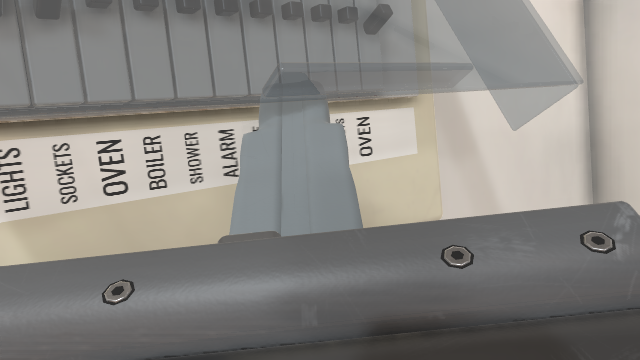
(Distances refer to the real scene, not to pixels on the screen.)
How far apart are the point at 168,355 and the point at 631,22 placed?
0.67 metres

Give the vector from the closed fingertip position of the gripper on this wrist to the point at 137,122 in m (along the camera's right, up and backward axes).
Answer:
(-0.071, 0.001, -0.049)

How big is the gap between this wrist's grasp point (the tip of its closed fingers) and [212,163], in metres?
0.08

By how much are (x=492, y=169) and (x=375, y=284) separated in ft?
1.52

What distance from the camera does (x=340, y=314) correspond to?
66mm

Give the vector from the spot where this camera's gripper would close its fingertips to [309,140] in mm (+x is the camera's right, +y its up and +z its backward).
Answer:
(5, -13, 37)

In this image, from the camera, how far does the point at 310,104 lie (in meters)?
0.14

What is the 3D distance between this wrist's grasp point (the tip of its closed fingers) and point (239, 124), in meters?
0.09

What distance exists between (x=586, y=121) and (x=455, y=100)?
0.874 feet

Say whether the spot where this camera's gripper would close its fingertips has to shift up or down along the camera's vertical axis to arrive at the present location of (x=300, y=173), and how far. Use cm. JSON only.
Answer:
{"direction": "down", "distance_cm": 2.2}

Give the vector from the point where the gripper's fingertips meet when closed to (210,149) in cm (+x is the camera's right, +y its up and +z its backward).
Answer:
(-4.4, -0.9, -6.9)

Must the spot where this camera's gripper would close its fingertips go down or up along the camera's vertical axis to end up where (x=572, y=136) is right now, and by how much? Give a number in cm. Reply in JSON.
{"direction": "up", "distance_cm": 3.0}

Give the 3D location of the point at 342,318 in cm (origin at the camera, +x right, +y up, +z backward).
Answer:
(0.3, -1.8, -6.5)

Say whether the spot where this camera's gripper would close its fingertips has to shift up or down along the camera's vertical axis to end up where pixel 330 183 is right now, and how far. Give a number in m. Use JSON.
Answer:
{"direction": "down", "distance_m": 0.024}

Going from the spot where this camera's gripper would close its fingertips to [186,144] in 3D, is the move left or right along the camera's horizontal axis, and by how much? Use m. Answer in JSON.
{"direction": "left", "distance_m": 0.053}

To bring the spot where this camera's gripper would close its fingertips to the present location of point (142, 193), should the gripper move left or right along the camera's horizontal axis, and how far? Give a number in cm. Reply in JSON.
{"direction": "left", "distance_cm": 6.9}

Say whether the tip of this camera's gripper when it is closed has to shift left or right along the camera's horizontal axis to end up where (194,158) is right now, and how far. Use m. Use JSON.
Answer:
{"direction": "left", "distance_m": 0.050}

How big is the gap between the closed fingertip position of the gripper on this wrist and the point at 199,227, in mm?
95

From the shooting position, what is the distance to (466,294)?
6.6 cm

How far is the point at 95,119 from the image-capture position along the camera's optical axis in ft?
0.66
